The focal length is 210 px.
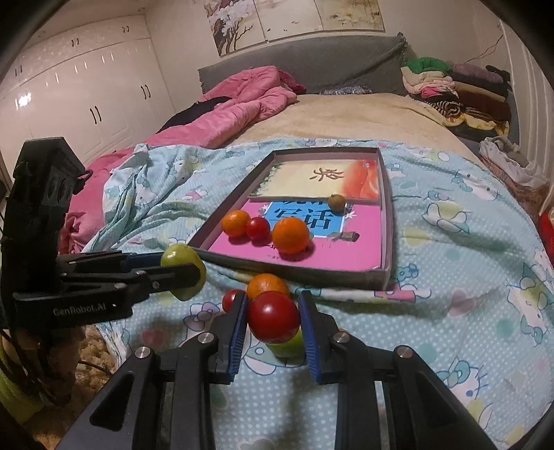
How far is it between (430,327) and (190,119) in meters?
1.603

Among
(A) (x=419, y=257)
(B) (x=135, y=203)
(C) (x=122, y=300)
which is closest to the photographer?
(C) (x=122, y=300)

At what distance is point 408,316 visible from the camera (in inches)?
6.01

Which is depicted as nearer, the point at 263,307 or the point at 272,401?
the point at 263,307

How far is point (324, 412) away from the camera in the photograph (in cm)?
12.0

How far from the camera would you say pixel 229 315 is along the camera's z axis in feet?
0.316

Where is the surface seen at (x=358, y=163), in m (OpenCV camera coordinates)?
(0.154, -0.146, 0.349)

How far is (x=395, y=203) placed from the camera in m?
0.261

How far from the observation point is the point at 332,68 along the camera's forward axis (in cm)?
137.7

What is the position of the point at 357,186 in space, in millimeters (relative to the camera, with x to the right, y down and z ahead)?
(123, -83, 292)

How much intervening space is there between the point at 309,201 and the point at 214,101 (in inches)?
58.44

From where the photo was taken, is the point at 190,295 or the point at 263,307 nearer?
the point at 263,307

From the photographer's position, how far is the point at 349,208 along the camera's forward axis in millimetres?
274

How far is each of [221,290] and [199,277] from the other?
71 mm

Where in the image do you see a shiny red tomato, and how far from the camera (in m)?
(274,315), 0.102 m

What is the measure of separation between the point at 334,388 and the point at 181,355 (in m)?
0.129

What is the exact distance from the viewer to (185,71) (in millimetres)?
1852

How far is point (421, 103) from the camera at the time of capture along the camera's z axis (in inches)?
38.18
